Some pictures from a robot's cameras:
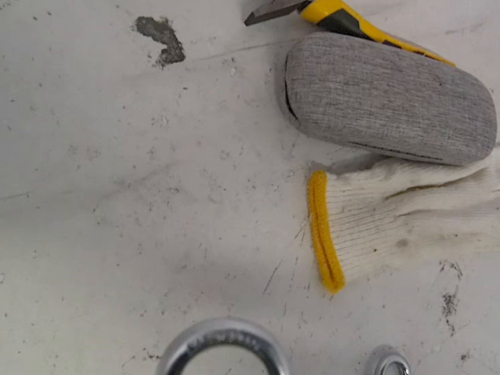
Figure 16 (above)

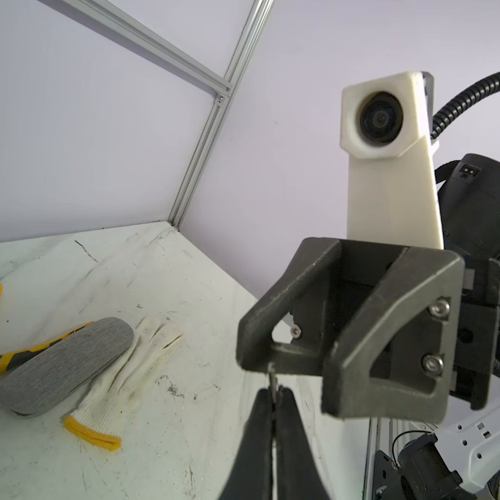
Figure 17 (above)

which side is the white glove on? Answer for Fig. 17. Left
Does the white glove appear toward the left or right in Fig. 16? Right
